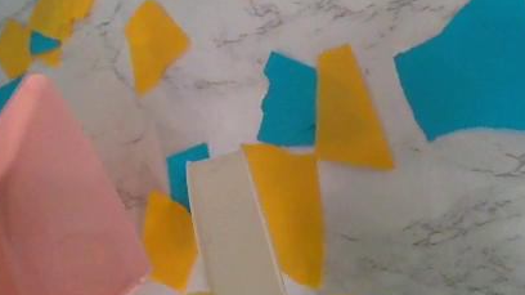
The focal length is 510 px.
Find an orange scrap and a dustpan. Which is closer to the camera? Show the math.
Orange scrap: at (288, 204), depth ≈ 26.9 cm
Dustpan: at (37, 223), depth ≈ 30.9 cm
Comparison: 26.9 < 30.9
Answer: orange scrap
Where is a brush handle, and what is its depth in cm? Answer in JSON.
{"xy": [237, 247], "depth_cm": 15.4}
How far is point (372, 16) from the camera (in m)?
0.256
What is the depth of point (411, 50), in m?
0.243
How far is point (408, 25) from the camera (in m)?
0.245
